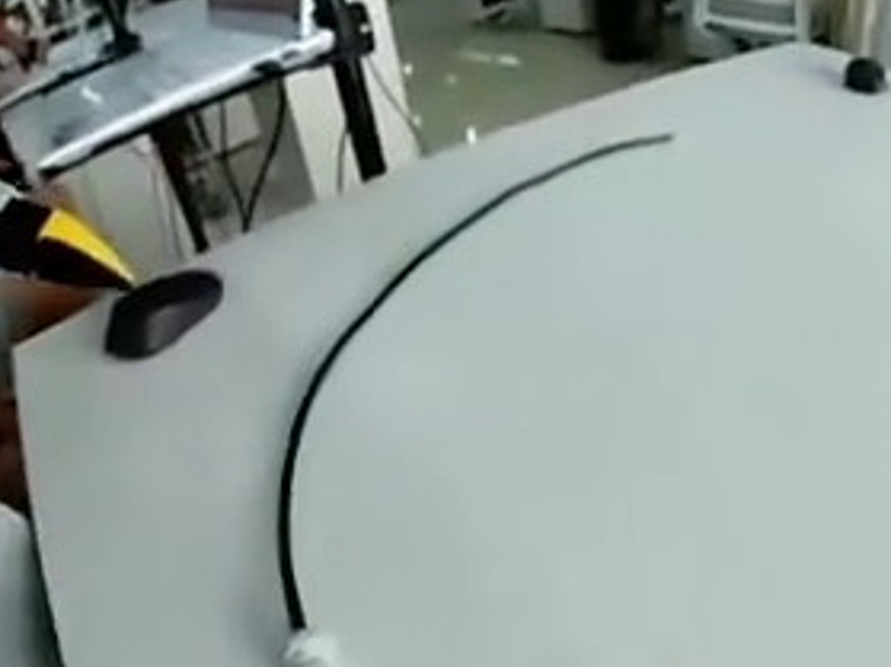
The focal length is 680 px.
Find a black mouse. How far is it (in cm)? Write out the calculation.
Location: (161, 307)
Endpoints: (106, 345), (218, 278)
Apparent span = √((218 - 106)² + (345 - 278)²) = 131 px
True span ≈ 9.6 cm
Distance from the camera = focal length · true span / apparent span = 680 · 9.6 / 131 = 49.8 cm
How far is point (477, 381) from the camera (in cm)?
37.8
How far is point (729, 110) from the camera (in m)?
0.631
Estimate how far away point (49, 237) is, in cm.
27.2
